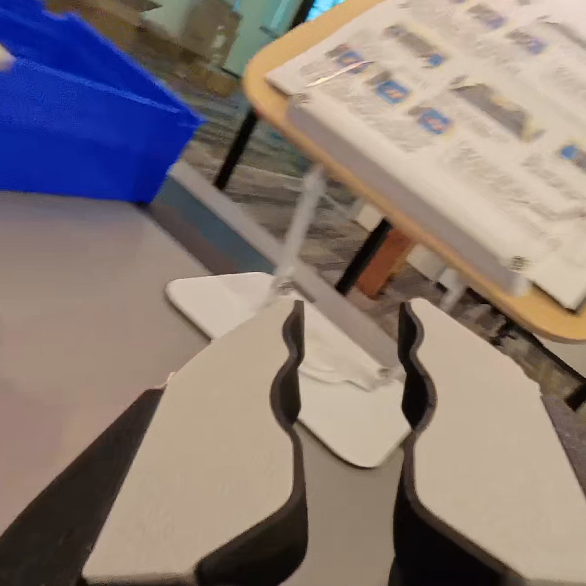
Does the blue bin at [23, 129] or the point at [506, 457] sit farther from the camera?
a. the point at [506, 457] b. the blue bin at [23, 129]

b

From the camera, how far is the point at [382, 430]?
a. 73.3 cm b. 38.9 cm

b

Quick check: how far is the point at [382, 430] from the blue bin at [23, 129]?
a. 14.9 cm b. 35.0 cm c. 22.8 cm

b

